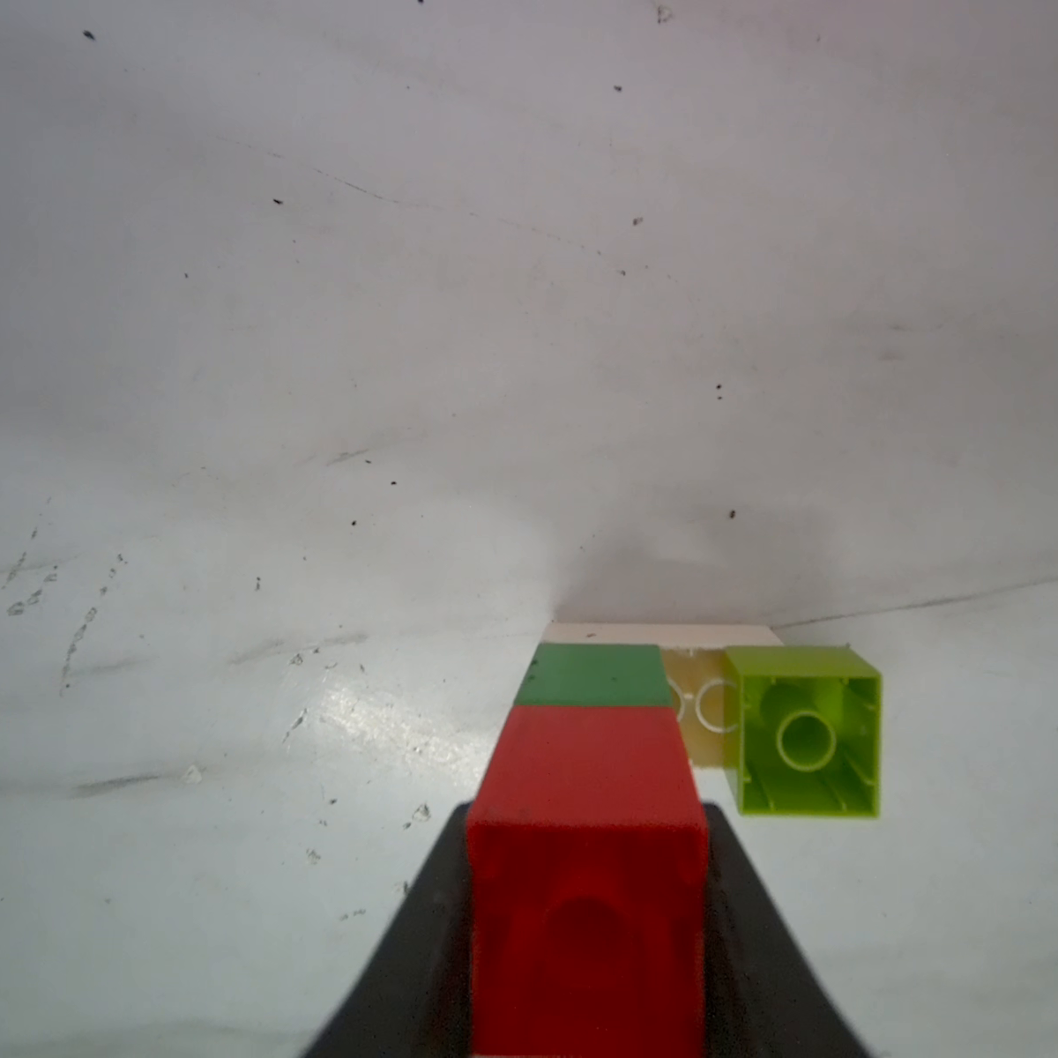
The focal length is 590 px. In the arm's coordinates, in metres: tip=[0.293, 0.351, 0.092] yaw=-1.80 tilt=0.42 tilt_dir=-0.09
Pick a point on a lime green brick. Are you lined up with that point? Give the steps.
Lime green brick: pixel (805, 696)
Going straight down, the gripper lands at: (587, 845)
Error right in the picture ≈ 0.047 m
Error up in the picture ≈ 0.009 m
Picture right, in the arm's axes = (cos(yaw), sin(yaw)) = (cos(-1.80), sin(-1.80)) = (-0.227, -0.974)
Picture up, in the arm's axes = (-sin(yaw), cos(yaw)) = (0.974, -0.227)
Move = error right × picture right + error up × picture up = 0.047 × (-0.227, -0.974) + 0.009 × (0.974, -0.227) = (-0.002, -0.048) m
New position = tip + move = (0.293, 0.351) + (-0.002, -0.048) = (0.291, 0.303) m
Distance to move = √((-0.002)² + (-0.048)²) = 0.048 m
Lined up (within 0.02 m)? 0.048 ≥ 0.02, so no
